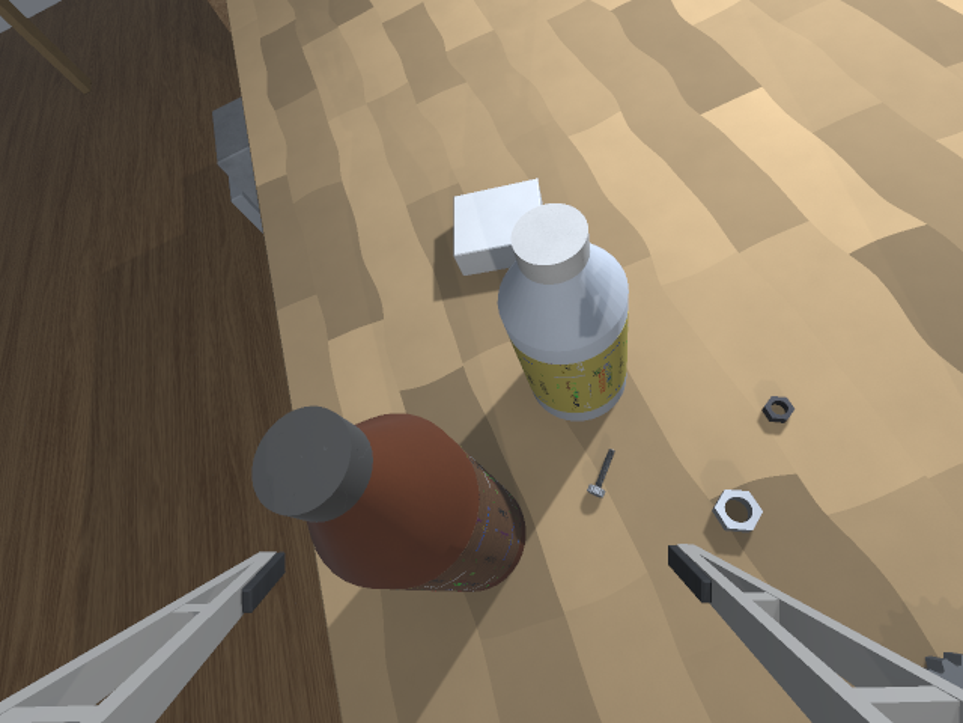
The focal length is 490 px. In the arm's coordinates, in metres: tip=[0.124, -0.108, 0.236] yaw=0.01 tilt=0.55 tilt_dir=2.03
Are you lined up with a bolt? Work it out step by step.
Bolt: at (602, 475)
Where the gripper would land: (551, 577)
Error right in the picture ≈ 0.034 m
Error up in the picture ≈ 0.053 m
Picture right, in the arm's axes = (cos(yaw), sin(yaw)) = (cos(0.01), sin(0.01)) = (1.000, 0.010)
Picture up, in the arm's axes = (-sin(yaw), cos(yaw)) = (-0.010, 1.000)
Move = error right * picture right + error up * picture up = 0.034 * (1.000, 0.010) + 0.053 * (-0.010, 1.000) = (0.033, 0.053) m
Target = tip + move = (0.124, -0.108) + (0.033, 0.053) = (0.157, -0.055) m
Distance to move = sqrt(0.033^2 + 0.053^2) = 0.062 m
Lined up (within 0.02 m)? 0.062 >= 0.02, so no
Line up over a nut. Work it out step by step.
Nut: at (745, 500)
Where the gripper would land: (551, 577)
Error right in the picture ≈ 0.103 m
Error up in the picture ≈ 0.033 m
Picture right, in the arm's axes = (cos(yaw), sin(yaw)) = (cos(0.01), sin(0.01)) = (1.000, 0.010)
Picture up, in the arm's axes = (-sin(yaw), cos(yaw)) = (-0.010, 1.000)
Move = error right * picture right + error up * picture up = 0.103 * (1.000, 0.010) + 0.033 * (-0.010, 1.000) = (0.103, 0.034) m
Target = tip + move = (0.124, -0.108) + (0.103, 0.034) = (0.227, -0.074) m
Distance to move = sqrt(0.103^2 + 0.034^2) = 0.108 m
Already lined up (within 0.02 m)? 0.108 >= 0.02, so no
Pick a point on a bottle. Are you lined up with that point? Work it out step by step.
Bottle: at (390, 500)
Where the gripper would land: (551, 577)
Error right in the picture ≈ -0.029 m
Error up in the picture ≈ 0.017 m
Picture right, in the arm's axes = (cos(yaw), sin(yaw)) = (cos(0.01), sin(0.01)) = (1.000, 0.010)
Picture up, in the arm's axes = (-sin(yaw), cos(yaw)) = (-0.010, 1.000)
Move = error right * picture right + error up * picture up = -0.029 * (1.000, 0.010) + 0.017 * (-0.010, 1.000) = (-0.029, 0.017) m
Target = tip + move = (0.124, -0.108) + (-0.029, 0.017) = (0.095, -0.091) m
Distance to move = sqrt((-0.029)^2 + 0.017^2) = 0.034 m
Lined up (within 0.02 m)? 0.034 >= 0.02, so no
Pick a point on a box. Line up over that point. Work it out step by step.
Box: at (491, 225)
Where the gripper would land: (551, 577)
Error right in the picture ≈ -0.022 m
Error up in the picture ≈ 0.231 m
Picture right, in the arm's axes = (cos(yaw), sin(yaw)) = (cos(0.01), sin(0.01)) = (1.000, 0.010)
Picture up, in the arm's axes = (-sin(yaw), cos(yaw)) = (-0.010, 1.000)
Move = error right * picture right + error up * picture up = -0.022 * (1.000, 0.010) + 0.231 * (-0.010, 1.000) = (-0.024, 0.231) m
Target = tip + move = (0.124, -0.108) + (-0.024, 0.231) = (0.100, 0.123) m
Distance to move = sqrt((-0.024)^2 + 0.231^2) = 0.232 m
Already lined up (within 0.02 m)? 0.232 >= 0.02, so no
